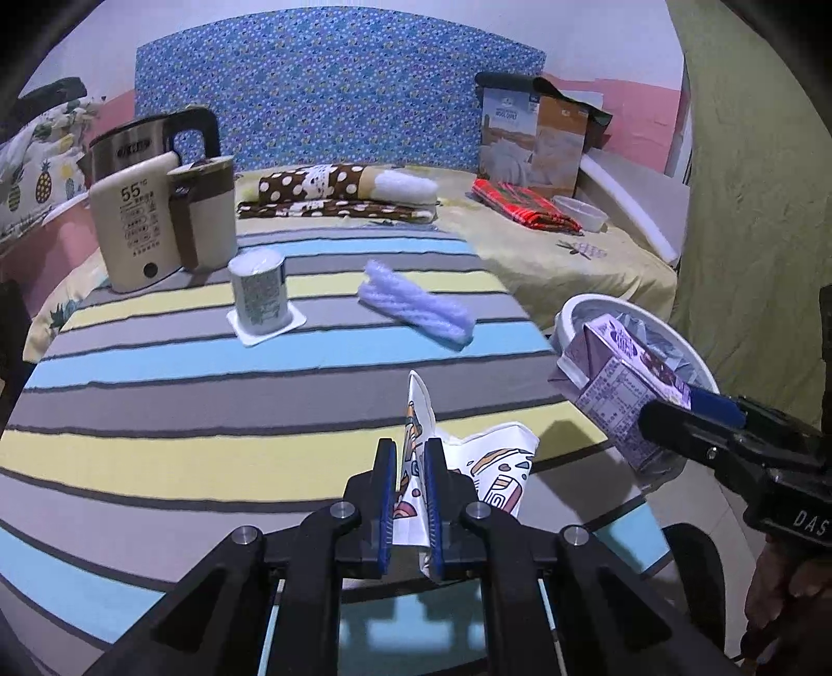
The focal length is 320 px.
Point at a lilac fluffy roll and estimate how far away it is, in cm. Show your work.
Pixel: (419, 302)
Edges: (367, 280), (473, 336)
Size in the image = √((473 − 367)² + (336 − 280)²) = 120 px
Real size ≈ 10.7 cm
Depth = focal length × real size / size in the image = 320 × 10.7 / 120 = 28.5 cm
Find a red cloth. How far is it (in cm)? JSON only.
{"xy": [525, 208], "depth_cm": 82.6}
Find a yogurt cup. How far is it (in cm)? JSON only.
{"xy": [258, 294], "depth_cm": 22.4}
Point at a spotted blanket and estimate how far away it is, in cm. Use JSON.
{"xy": [323, 193], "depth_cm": 67.7}
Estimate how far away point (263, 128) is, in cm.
96.5
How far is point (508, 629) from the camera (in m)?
0.041
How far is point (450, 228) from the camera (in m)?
0.700
